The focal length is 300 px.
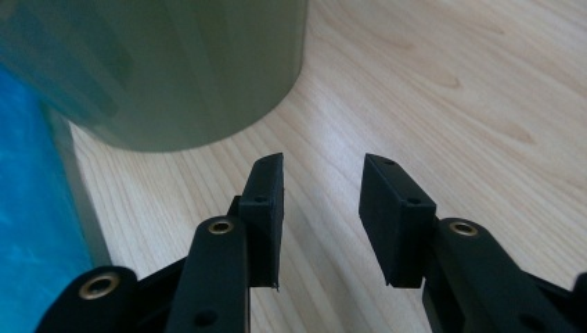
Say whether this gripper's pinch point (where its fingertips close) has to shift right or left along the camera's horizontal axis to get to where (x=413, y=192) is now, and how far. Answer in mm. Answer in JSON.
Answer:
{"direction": "right", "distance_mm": 22}

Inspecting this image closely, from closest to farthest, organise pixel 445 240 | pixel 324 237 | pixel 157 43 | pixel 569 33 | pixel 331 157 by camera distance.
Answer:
pixel 445 240 → pixel 157 43 → pixel 324 237 → pixel 331 157 → pixel 569 33

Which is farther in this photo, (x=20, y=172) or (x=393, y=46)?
(x=393, y=46)

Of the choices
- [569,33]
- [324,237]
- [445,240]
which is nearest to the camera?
[445,240]

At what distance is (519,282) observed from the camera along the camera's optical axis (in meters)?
0.05

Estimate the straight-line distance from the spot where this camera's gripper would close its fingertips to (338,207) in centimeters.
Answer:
3.9

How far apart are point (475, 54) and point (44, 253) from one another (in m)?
0.27

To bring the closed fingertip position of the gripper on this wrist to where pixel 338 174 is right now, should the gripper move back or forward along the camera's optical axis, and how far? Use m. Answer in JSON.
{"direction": "forward", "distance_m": 0.044}

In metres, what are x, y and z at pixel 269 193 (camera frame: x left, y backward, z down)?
(0.006, -0.077, 0.007)

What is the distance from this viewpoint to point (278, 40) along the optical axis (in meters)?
0.15

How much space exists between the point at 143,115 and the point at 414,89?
152 millimetres

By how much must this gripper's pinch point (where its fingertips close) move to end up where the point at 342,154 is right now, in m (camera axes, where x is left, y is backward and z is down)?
(-0.018, -0.050, -0.013)

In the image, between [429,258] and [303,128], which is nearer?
[429,258]

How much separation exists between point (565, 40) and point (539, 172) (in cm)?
11.5

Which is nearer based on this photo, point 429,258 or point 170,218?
point 429,258

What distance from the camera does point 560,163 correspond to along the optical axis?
0.15 metres

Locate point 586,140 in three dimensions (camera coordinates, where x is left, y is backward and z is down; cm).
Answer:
(-15.7, -16.0, -1.4)

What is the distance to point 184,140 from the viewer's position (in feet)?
0.53

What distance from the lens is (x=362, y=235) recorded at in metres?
0.14

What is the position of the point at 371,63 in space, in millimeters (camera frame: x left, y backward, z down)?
(-52, -196, -67)

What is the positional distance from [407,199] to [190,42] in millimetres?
97

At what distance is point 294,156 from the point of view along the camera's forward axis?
0.534 feet

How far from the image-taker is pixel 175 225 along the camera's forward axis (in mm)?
145

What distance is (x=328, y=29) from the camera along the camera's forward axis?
215mm

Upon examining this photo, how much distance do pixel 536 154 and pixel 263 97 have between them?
148 millimetres

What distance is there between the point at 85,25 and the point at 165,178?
80 millimetres

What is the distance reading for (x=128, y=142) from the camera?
6.29 inches
